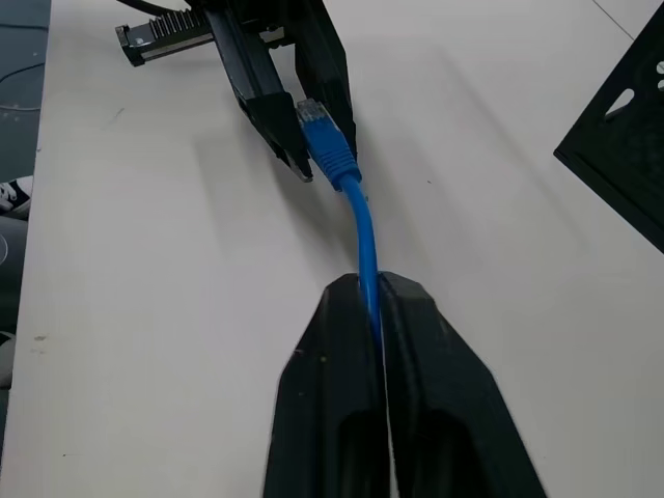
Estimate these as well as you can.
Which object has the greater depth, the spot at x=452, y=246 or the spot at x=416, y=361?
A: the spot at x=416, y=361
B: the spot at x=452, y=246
B
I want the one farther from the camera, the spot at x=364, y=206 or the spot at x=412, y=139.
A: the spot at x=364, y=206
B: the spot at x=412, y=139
B
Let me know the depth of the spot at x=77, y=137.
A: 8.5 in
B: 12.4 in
A
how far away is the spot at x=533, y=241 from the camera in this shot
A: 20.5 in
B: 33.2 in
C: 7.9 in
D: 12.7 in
C
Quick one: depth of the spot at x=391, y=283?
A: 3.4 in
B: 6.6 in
A
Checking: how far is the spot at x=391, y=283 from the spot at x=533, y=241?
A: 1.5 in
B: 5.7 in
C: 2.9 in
B
